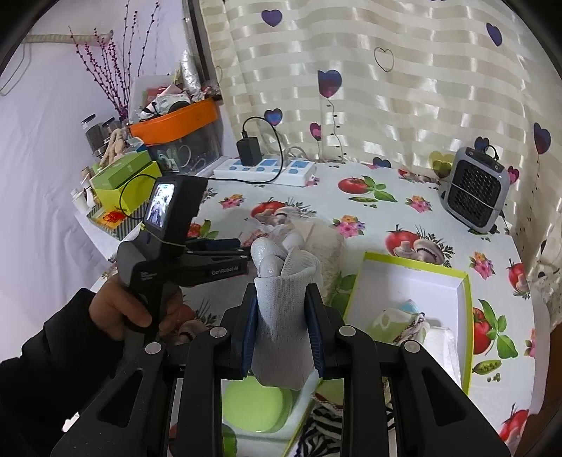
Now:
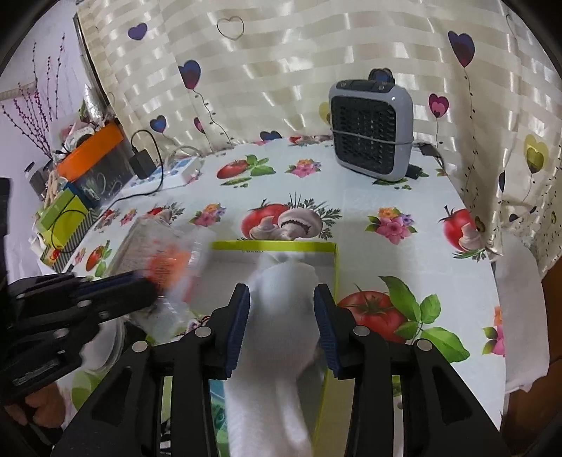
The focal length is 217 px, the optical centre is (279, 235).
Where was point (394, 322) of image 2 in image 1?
[486, 328]
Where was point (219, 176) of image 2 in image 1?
[341, 188]
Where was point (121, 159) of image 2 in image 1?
[207, 136]
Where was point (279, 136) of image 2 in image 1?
[389, 166]
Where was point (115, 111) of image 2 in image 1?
[220, 87]
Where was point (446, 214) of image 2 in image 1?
[510, 265]
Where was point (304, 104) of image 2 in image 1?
[420, 146]
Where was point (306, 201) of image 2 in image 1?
[430, 235]
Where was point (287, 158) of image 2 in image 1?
[401, 189]
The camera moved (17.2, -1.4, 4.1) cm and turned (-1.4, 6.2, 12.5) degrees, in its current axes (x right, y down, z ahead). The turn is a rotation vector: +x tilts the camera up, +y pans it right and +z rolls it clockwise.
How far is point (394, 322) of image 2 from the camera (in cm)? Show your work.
In image 1: (486, 328)
Lens distortion: too large to triangulate
Estimated depth ≈ 14.9 cm
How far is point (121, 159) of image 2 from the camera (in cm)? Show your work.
In image 1: (207, 136)
Lens distortion: too large to triangulate
Estimated depth ≈ 54.8 cm
